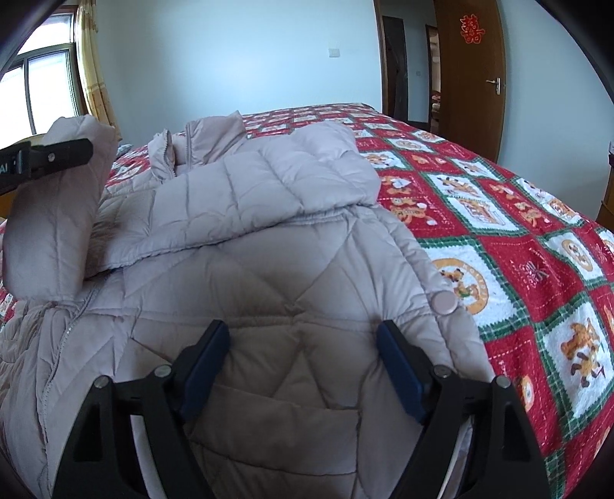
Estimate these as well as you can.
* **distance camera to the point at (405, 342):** 87 mm
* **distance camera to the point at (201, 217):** 185 mm
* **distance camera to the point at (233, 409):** 88 mm
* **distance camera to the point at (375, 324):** 114 mm
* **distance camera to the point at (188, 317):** 124 mm
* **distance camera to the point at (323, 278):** 136 mm
